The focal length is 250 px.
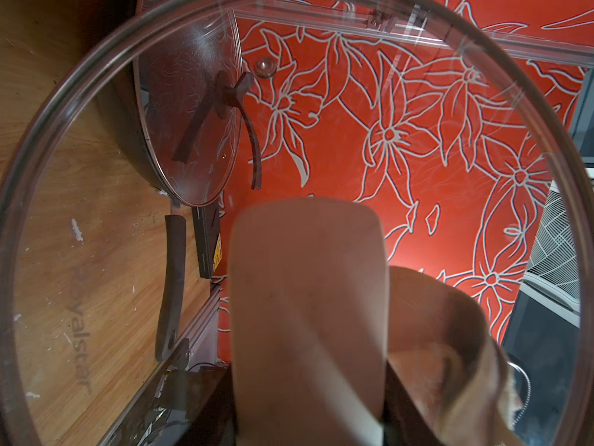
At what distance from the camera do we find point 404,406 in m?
0.066

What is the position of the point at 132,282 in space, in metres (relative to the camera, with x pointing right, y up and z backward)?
(-0.253, -0.085, -0.401)

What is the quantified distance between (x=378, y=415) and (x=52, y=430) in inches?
16.18

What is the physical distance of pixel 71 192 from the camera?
282 millimetres

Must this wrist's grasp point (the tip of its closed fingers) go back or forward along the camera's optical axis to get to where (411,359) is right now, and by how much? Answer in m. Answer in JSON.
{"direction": "forward", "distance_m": 0.030}

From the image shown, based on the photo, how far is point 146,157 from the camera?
0.872 ft

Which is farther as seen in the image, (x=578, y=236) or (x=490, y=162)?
(x=490, y=162)

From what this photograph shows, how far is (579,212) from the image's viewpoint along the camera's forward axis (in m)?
0.119

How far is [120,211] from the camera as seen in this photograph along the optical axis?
357mm

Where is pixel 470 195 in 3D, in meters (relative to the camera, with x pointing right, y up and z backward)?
(0.482, 0.073, -0.662)

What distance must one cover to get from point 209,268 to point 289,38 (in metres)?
0.593

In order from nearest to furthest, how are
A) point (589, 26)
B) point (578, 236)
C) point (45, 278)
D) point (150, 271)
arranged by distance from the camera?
point (578, 236) < point (45, 278) < point (150, 271) < point (589, 26)

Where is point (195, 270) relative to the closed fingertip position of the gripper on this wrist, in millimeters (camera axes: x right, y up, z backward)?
(-251, -60, -529)

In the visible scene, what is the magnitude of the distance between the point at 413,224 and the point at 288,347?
27.93 inches

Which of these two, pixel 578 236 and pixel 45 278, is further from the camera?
pixel 45 278

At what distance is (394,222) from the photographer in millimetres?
697

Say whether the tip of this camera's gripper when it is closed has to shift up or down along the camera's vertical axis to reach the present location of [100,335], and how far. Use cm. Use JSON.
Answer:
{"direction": "down", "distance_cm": 9.3}

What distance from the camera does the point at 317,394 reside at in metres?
0.070

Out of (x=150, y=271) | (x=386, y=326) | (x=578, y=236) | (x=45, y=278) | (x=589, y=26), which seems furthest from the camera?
(x=589, y=26)

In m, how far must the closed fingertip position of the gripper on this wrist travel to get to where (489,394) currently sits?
0.108

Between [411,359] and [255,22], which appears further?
[255,22]

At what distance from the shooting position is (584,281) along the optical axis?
118 mm

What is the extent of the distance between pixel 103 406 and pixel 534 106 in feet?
1.816

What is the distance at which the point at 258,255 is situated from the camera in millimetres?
68

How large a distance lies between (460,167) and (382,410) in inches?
29.21

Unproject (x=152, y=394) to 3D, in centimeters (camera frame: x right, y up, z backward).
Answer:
(-26.5, -29.4, -48.1)

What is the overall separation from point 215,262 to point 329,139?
439 mm
